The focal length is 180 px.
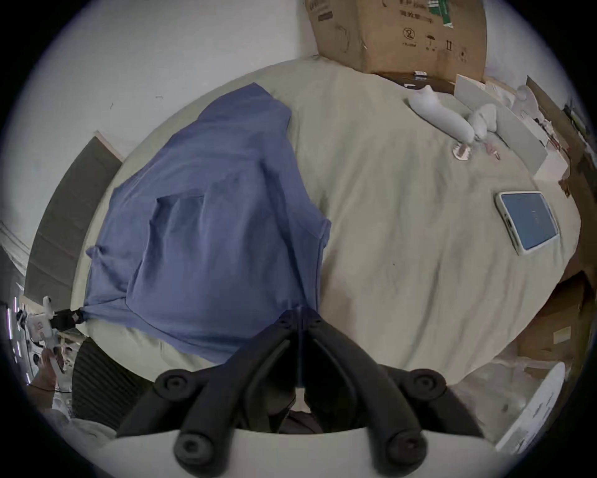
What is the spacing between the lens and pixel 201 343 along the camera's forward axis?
0.138m

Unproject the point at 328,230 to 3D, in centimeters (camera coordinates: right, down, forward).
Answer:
(2.5, -0.7, 14.1)

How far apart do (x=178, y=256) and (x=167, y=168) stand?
18.4cm

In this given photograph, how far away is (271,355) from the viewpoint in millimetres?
65

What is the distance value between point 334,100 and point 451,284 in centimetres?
31.2

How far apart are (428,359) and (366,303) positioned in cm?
6.5

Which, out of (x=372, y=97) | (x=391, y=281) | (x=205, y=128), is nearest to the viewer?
(x=391, y=281)

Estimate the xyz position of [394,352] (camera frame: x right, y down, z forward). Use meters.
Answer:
(0.064, 0.076, 0.091)

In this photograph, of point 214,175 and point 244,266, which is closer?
point 244,266

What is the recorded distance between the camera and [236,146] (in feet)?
0.718

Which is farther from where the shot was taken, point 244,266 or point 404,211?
point 244,266

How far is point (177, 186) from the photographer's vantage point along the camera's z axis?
0.224 m

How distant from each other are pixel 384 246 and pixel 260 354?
0.111 meters

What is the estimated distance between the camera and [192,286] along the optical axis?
160 mm

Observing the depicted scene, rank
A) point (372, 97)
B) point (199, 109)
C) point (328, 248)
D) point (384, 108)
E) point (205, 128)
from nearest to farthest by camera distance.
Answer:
point (328, 248) < point (384, 108) < point (372, 97) < point (205, 128) < point (199, 109)

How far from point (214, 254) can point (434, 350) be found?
8.28 inches

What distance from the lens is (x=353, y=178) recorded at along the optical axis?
0.517 feet

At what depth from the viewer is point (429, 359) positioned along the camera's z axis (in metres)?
0.081

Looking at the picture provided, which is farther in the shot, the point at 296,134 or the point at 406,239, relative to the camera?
the point at 296,134

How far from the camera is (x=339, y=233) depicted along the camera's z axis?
13.7cm

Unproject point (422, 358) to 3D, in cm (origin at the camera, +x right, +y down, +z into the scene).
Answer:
(8.5, 8.2, 8.3)

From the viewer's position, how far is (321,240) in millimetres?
139

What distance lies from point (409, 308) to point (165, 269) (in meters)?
0.257
